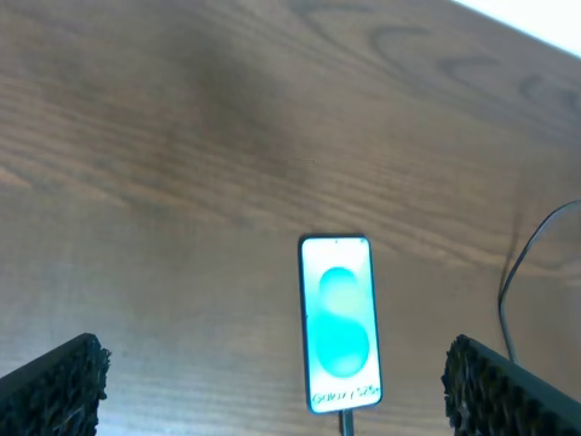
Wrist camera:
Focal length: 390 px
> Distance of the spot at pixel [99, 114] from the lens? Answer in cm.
32.8 centimetres
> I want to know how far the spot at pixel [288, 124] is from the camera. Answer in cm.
39.5 centimetres
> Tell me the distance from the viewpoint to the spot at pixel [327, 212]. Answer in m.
0.394 metres
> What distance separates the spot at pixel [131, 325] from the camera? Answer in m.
0.309 metres
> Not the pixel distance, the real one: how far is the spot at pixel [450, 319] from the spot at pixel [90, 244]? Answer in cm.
36.4 centimetres
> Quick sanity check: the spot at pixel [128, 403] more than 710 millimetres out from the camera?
no
